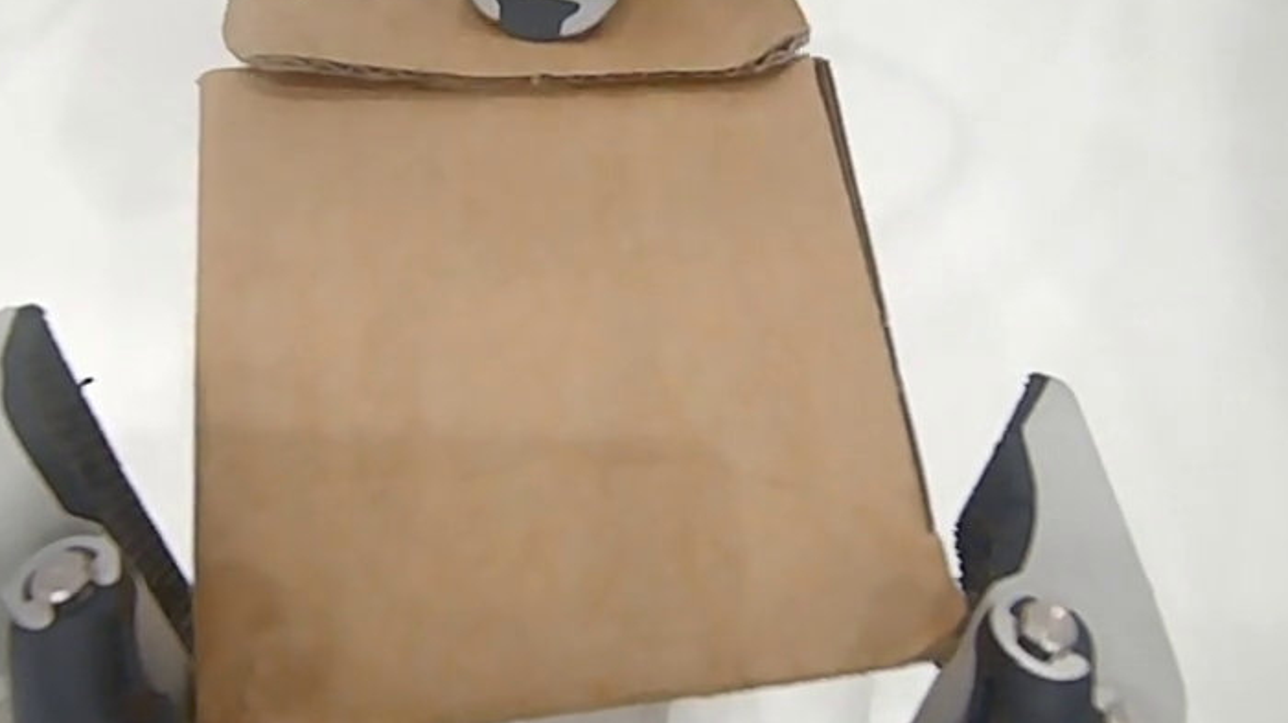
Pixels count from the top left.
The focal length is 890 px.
I'm wondering whether the brown carton located at (x=549, y=405) is less wide than 0.1 meters.
yep

